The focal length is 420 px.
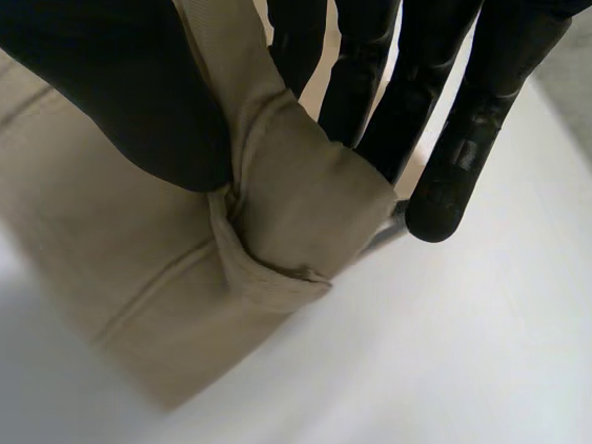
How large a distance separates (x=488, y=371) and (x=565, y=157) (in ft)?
1.12

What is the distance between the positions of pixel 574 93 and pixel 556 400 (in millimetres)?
424

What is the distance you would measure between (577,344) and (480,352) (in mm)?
158

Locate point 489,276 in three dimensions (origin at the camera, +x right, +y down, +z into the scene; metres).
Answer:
(0.206, 0.058, 0.433)

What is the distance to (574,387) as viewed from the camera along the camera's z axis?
1.453 feet

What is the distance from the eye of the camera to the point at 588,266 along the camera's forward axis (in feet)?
1.68

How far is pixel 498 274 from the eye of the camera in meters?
0.44

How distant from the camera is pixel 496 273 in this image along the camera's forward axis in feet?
1.44

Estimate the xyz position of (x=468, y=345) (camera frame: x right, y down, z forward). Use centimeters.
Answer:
(16.8, 12.0, 39.5)

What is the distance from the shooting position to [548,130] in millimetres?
564

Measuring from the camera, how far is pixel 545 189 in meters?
0.52

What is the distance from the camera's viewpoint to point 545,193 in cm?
51.9

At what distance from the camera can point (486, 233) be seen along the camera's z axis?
0.45 metres

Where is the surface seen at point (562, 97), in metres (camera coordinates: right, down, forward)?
(0.390, -0.183, 0.596)

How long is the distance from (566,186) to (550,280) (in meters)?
0.15

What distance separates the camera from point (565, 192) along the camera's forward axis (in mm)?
538
